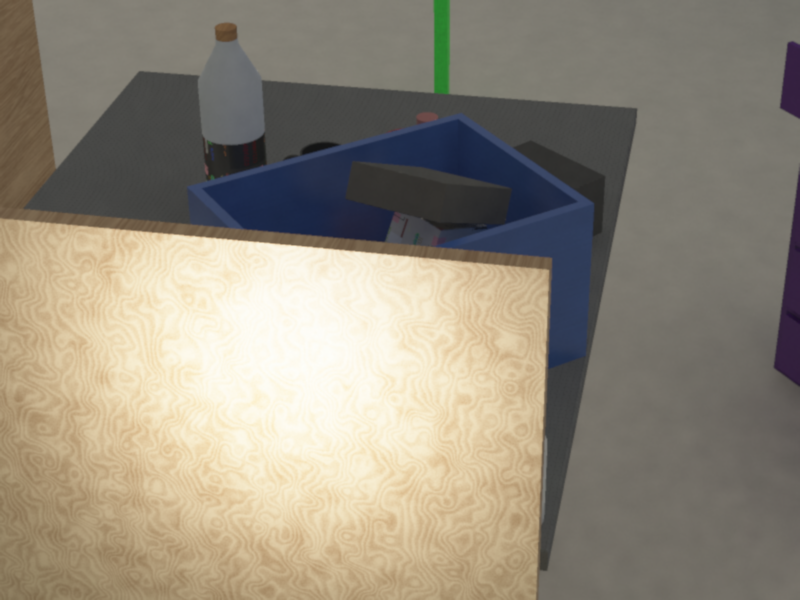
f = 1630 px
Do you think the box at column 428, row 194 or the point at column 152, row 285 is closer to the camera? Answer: The point at column 152, row 285
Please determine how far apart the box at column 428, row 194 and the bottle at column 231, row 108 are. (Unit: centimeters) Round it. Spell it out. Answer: Forty-four centimetres
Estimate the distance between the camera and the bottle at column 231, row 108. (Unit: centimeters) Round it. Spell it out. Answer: Two hundred twenty-three centimetres
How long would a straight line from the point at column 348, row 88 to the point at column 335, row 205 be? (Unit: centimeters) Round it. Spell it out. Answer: Seventy centimetres
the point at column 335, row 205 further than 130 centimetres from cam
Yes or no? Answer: Yes
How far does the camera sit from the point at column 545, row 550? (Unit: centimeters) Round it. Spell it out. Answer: One hundred seventy-six centimetres
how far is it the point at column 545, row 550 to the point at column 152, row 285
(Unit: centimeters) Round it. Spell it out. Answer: Fifty-seven centimetres
